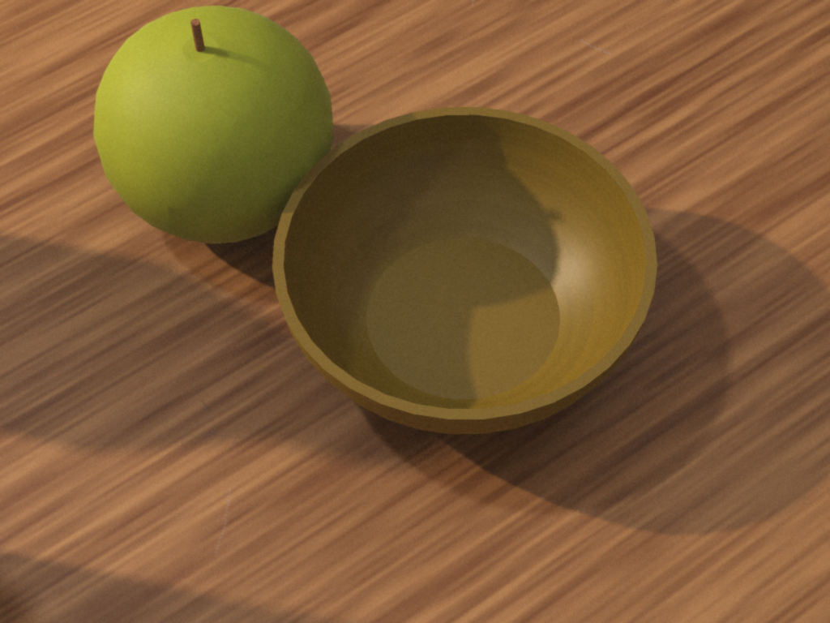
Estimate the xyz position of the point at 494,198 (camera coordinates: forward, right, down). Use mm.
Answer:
(454, 23, -33)

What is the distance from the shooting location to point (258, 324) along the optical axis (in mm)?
445

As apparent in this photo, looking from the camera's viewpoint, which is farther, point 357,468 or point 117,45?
point 117,45

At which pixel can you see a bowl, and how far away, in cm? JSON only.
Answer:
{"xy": [464, 268], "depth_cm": 45.0}

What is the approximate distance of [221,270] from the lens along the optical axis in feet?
1.50

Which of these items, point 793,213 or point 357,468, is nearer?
point 357,468

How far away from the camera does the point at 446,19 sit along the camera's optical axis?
0.51 metres

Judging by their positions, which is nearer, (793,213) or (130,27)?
(793,213)

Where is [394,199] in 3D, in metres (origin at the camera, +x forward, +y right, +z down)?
(0.452, -0.006, -0.032)

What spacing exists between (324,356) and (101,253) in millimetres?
98

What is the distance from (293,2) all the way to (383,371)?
151 millimetres

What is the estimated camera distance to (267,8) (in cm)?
51.4

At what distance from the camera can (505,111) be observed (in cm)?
44.2

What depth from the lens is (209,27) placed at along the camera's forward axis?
42.5cm

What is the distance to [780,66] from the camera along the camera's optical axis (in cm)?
49.6

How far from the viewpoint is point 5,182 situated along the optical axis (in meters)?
0.47

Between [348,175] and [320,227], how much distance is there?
17mm

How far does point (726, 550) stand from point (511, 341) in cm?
8.3
